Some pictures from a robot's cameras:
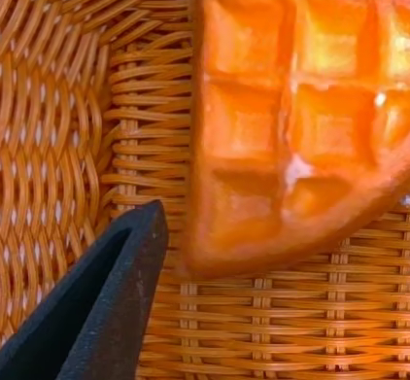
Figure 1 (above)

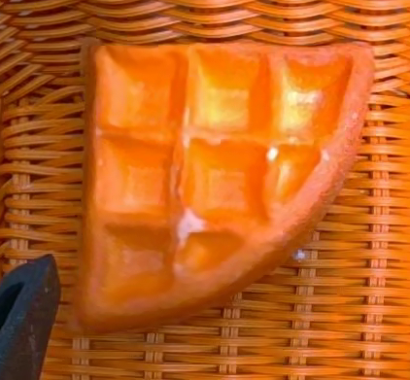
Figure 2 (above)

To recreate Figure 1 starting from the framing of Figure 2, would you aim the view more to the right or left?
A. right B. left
B.
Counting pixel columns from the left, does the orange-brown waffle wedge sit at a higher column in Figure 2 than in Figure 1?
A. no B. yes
A.
